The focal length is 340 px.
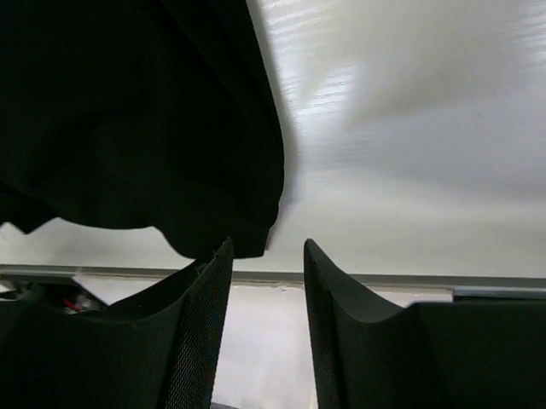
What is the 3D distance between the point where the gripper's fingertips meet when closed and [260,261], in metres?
0.130

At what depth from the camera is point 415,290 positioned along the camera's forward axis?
0.239m

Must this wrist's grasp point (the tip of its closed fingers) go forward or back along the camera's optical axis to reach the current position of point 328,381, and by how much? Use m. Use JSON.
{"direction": "back", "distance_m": 0.076}

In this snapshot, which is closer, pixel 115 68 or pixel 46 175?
pixel 115 68

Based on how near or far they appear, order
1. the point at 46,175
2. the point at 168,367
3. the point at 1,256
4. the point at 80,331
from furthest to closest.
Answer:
the point at 1,256 → the point at 46,175 → the point at 168,367 → the point at 80,331

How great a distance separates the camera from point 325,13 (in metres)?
0.132

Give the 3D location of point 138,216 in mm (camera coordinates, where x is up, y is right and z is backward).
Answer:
(-11, -106, -248)

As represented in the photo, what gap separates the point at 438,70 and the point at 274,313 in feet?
0.848

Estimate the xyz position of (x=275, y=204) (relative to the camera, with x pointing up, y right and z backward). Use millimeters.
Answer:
(-1, -3, -204)

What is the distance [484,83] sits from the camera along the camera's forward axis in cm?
13.4

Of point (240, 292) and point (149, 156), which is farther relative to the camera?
point (240, 292)

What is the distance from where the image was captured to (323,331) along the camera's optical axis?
7.8 cm

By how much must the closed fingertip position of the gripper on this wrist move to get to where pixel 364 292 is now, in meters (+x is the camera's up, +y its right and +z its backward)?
(-0.005, 0.028, 0.062)

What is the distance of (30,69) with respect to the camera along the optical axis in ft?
0.577

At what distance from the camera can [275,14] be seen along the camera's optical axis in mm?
137

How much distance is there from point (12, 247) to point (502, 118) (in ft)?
1.672

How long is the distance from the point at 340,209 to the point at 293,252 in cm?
6.3

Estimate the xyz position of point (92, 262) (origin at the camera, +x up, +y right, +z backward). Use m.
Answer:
(-0.067, -0.210, -0.371)

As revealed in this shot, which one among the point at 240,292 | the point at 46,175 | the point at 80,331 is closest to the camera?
the point at 80,331

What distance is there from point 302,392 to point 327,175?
1.415 feet

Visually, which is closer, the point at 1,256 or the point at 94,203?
the point at 94,203

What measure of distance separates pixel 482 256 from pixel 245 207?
0.149 meters

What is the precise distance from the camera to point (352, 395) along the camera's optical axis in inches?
2.40

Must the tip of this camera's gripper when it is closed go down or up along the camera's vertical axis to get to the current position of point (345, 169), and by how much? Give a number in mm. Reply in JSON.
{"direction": "up", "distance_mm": 37}

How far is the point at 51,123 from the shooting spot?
0.629 feet

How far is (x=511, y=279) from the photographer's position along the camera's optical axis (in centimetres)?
21.2

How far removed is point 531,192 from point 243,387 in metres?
0.551
